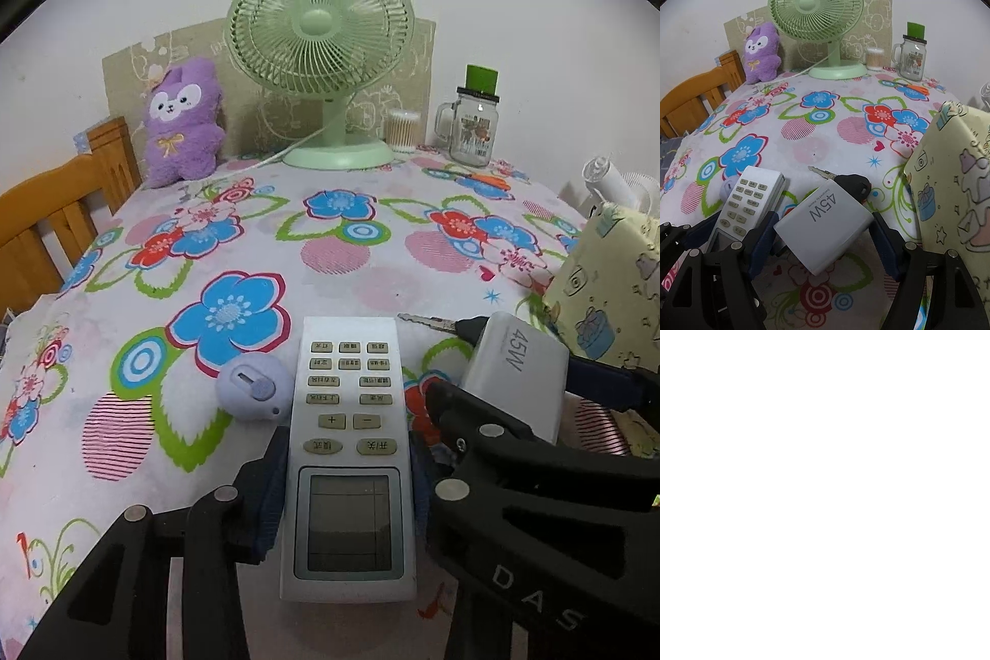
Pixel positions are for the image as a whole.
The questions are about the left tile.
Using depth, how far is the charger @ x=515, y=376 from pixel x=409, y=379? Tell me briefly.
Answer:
Straight line: 0.062m.
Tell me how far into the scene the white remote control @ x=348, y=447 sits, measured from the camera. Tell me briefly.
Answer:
0.104m or so.
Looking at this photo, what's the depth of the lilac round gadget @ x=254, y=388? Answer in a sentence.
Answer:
The camera is 0.148m from the lilac round gadget @ x=254, y=388.
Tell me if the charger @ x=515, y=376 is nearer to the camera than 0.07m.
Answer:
no
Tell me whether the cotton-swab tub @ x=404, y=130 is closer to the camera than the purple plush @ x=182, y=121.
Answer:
no
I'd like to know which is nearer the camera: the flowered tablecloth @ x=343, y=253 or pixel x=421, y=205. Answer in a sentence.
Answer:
The flowered tablecloth @ x=343, y=253 is nearer the lens.
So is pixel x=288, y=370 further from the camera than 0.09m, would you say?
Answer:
yes
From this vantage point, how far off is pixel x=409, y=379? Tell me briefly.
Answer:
Roughly 0.161m.
